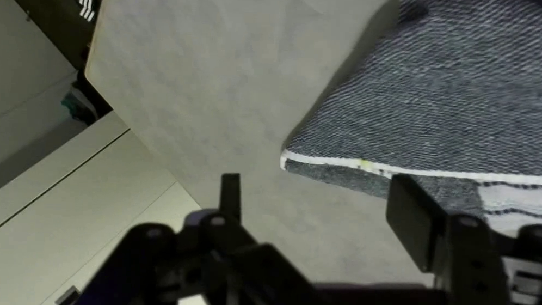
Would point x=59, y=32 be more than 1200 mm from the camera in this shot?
yes
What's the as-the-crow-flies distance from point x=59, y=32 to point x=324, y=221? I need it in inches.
Estimated: 98.5 in.
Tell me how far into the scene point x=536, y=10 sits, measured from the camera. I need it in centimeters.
It's about 24.4 cm away.
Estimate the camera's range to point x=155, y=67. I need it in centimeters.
Close to 58.2 cm.
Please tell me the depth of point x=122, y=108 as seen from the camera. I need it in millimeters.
It's about 742 mm away.
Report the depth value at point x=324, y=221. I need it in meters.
Looks like 0.563 m.
